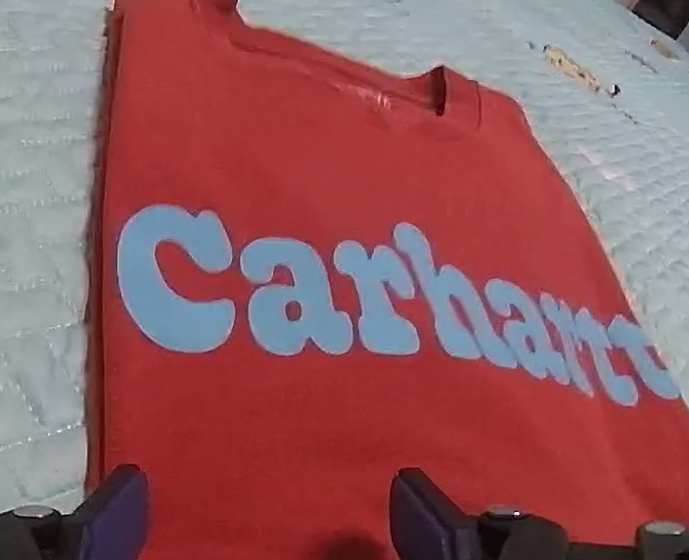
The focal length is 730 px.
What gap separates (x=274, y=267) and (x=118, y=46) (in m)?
0.136

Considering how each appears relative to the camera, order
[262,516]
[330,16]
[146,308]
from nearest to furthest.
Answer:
[262,516] < [146,308] < [330,16]

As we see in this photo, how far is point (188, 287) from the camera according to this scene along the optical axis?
209 mm

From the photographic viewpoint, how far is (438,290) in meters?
0.251

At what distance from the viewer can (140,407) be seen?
17.3 centimetres

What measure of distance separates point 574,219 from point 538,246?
56 mm

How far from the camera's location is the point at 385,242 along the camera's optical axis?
25.8 centimetres

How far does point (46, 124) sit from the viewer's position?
24.5cm

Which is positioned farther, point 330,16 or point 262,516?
point 330,16

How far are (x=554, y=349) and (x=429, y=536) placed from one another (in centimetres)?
16.8

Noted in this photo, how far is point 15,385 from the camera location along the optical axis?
0.164 metres

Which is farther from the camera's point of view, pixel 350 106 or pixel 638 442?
pixel 350 106

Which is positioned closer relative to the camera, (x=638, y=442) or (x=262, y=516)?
(x=262, y=516)

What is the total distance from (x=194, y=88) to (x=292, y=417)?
0.153 meters

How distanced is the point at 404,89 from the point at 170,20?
0.148 m

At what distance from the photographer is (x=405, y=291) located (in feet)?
0.790

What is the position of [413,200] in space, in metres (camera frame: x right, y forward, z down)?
(0.028, 0.291, -0.032)

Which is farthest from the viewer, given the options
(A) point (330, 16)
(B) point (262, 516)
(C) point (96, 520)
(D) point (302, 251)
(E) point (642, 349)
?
(A) point (330, 16)

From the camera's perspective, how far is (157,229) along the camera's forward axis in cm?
22.1

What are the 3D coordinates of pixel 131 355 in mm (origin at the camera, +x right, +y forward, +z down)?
(-55, 184, 20)

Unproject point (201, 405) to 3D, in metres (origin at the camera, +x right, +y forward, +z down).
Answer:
(-0.036, 0.180, 0.032)

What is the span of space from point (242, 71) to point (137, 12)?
2.33 inches

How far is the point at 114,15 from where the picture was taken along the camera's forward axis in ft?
1.078
